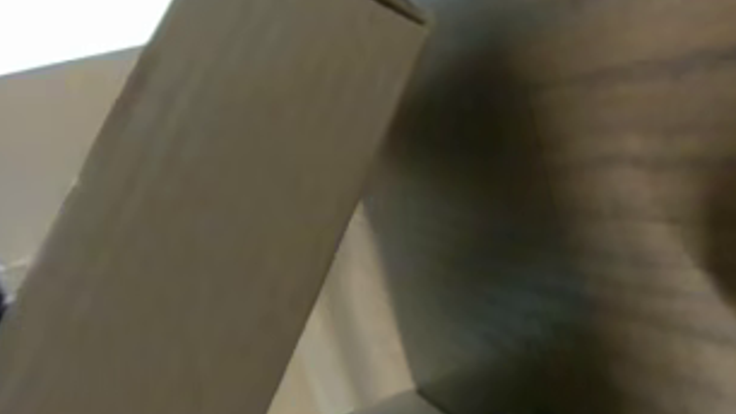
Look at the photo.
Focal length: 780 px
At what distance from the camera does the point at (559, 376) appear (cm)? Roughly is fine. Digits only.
15
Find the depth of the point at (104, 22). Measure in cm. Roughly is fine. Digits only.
81
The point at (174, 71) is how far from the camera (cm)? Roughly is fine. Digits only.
12
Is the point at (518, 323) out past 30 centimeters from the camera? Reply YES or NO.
NO
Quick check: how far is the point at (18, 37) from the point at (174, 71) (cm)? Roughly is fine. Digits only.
74
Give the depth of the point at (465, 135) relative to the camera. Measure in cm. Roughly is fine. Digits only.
16
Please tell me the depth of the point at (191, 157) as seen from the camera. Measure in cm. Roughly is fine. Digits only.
12
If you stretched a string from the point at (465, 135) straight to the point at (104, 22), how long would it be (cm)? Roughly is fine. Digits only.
73
